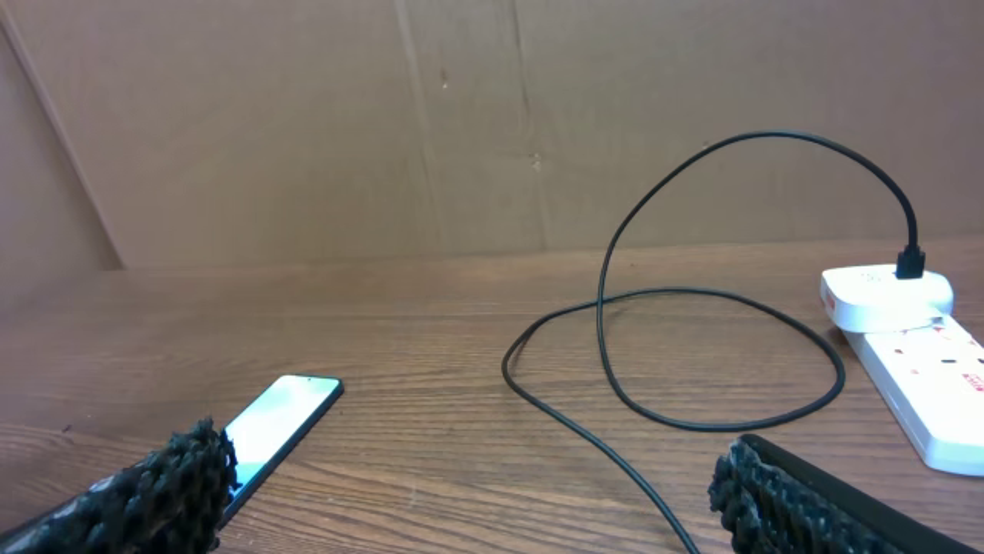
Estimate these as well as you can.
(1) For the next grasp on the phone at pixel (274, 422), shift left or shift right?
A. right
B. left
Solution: B
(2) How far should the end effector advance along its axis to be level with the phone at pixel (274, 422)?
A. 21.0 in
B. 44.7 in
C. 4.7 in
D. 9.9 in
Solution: D
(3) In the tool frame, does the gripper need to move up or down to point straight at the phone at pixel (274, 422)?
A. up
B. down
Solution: B
